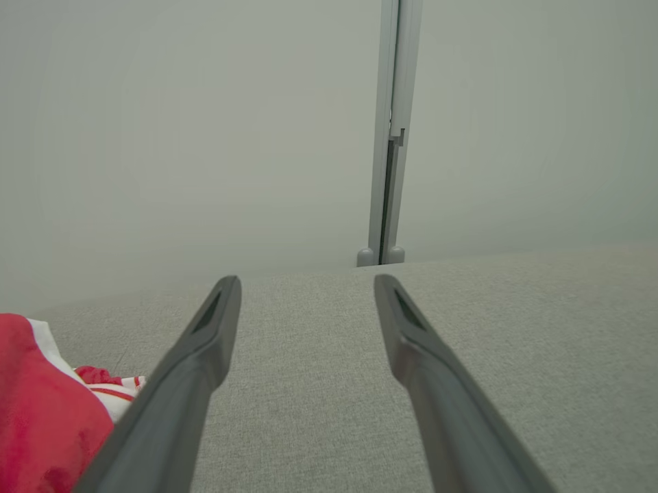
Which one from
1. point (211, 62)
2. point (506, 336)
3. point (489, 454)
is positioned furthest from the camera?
point (211, 62)

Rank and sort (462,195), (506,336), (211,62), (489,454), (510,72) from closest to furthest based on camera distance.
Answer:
(489,454), (506,336), (211,62), (510,72), (462,195)

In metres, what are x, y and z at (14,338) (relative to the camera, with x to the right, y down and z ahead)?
(-0.198, 0.058, 0.196)

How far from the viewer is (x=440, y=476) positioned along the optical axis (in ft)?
0.20

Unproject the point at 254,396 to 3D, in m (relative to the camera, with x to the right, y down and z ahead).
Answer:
(-0.057, 0.117, 0.252)

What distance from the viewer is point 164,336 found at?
32.5cm

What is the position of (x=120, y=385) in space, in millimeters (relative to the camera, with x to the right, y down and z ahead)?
(-163, 109, 249)

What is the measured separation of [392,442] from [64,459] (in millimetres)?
190

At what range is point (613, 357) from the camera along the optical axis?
28.4 cm

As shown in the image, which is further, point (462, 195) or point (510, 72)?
point (462, 195)

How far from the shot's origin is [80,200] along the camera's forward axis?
0.64 m

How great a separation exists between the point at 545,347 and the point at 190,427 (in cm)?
32.4

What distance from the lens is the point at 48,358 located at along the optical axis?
0.694 ft

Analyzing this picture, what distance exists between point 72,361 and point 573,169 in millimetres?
993

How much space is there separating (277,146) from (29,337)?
0.54 meters

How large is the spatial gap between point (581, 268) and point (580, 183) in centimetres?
48.5

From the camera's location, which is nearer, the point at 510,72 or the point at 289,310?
the point at 289,310

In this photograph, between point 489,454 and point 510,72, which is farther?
point 510,72

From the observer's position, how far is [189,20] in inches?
22.10

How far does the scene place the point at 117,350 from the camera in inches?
12.11

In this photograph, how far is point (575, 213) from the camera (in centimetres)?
85.0

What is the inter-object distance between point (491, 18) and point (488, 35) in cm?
2.8

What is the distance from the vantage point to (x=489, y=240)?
84.5 cm
